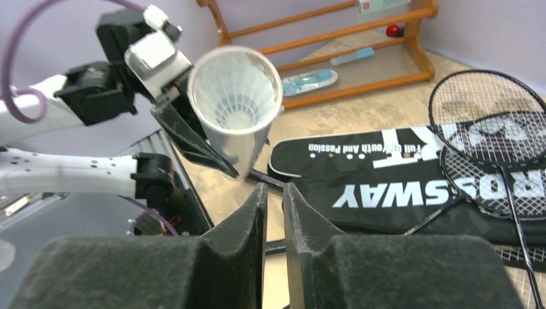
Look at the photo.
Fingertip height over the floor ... 33cm
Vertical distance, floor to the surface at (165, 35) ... 36cm
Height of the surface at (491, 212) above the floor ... 0cm
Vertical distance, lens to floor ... 45cm
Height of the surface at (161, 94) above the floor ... 31cm
